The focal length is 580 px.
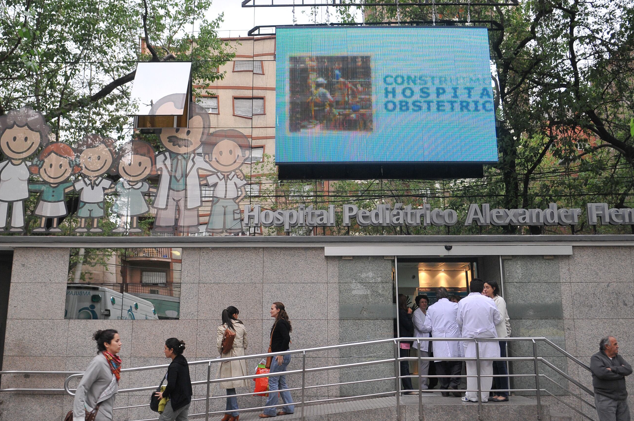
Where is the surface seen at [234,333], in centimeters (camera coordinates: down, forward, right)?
(189, 883, -127)

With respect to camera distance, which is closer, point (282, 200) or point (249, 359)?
point (249, 359)

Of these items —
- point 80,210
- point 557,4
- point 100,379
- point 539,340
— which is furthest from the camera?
point 557,4

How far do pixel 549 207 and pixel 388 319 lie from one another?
391 centimetres

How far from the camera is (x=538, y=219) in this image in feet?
36.7

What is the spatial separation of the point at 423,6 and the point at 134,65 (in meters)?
8.54

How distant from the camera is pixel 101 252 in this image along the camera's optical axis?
10.8m

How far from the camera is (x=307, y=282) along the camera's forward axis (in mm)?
10598

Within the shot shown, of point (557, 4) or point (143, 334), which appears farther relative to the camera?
point (557, 4)

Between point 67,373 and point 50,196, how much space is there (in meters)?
3.83

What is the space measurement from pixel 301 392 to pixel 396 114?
6.15 m

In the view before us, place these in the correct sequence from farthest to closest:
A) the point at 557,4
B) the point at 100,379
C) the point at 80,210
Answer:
1. the point at 557,4
2. the point at 80,210
3. the point at 100,379

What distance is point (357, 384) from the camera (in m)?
10.4

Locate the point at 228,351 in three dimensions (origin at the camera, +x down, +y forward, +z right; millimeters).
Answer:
(2167, 8841, -1359)

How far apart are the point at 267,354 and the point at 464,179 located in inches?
391

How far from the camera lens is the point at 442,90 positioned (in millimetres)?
12686

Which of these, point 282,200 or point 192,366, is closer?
point 192,366

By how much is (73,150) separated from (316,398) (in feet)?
23.0

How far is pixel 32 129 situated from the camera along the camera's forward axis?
11.9m

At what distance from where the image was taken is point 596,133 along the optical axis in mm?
14658

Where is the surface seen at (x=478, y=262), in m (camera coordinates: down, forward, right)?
(1.05, 11.73, 3.27)

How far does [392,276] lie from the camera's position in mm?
10799

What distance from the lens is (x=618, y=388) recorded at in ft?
26.3
